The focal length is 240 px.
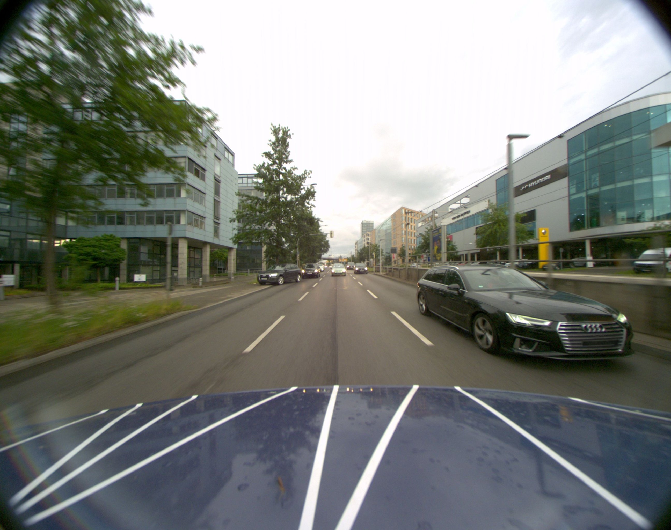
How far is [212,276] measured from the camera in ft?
141

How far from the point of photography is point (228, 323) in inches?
274

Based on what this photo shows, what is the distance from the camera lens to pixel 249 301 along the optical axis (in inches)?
434

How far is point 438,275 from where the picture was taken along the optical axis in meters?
6.15

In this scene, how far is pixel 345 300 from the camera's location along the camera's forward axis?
10.6 m

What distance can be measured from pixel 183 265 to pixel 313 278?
17.0 metres

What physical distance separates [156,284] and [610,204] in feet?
193

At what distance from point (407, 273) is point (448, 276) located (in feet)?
38.9

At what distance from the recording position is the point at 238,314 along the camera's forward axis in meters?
8.18

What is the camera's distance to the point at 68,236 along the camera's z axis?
29612 millimetres

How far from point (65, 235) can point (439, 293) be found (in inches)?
1711

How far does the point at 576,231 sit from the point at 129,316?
2006 inches

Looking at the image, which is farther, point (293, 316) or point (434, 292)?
point (293, 316)

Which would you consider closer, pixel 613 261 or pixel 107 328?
pixel 107 328

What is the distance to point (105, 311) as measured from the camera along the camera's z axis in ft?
18.4

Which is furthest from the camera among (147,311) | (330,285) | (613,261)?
(613,261)

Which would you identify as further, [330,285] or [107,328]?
[330,285]

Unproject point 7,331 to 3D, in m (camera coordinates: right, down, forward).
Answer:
(-6.35, 1.24, 4.54)

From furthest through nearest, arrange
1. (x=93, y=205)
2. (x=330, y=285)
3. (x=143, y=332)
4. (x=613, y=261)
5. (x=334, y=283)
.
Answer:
(x=613, y=261), (x=334, y=283), (x=330, y=285), (x=143, y=332), (x=93, y=205)

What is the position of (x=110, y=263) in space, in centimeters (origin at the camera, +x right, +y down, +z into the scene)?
(-2545, -44, 2648)

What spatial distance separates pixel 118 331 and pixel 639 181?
167 feet

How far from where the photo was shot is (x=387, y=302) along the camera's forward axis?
32.2ft

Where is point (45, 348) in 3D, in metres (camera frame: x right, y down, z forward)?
(-5.26, 1.45, 4.26)
